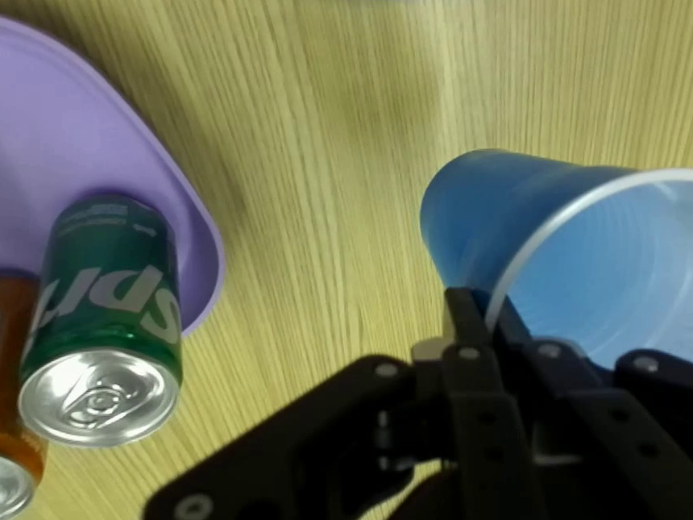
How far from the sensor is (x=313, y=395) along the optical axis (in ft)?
0.371

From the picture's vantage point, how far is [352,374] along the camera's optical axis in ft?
0.394

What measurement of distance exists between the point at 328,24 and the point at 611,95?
0.162 m

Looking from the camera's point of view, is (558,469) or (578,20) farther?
(578,20)

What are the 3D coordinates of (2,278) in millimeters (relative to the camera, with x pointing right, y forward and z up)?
(-167, 293, -9)

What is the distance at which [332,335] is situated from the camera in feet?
1.262

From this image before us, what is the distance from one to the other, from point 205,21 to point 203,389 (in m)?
0.231

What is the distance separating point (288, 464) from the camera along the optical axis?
0.310 ft

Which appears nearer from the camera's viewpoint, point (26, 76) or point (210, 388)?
point (26, 76)

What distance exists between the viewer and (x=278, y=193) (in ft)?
1.031

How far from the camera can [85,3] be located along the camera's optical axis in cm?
24.5

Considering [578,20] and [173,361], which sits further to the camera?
[578,20]

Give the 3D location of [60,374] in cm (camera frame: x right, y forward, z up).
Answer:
(-10.0, 21.1, -4.0)

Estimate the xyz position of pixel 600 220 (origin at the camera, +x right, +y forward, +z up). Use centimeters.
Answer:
(9.5, 21.7, 1.5)

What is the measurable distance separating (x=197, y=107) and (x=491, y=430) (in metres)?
0.228

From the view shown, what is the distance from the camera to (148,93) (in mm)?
271

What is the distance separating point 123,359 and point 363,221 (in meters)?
0.162

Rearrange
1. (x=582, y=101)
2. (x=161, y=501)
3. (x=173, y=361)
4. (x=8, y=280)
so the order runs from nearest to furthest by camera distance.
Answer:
(x=161, y=501)
(x=173, y=361)
(x=8, y=280)
(x=582, y=101)

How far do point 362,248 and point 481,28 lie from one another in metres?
0.135

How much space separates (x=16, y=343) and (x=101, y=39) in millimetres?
134

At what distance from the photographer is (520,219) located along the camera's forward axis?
154mm

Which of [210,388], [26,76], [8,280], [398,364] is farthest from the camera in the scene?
[210,388]

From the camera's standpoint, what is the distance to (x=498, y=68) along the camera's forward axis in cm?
29.8
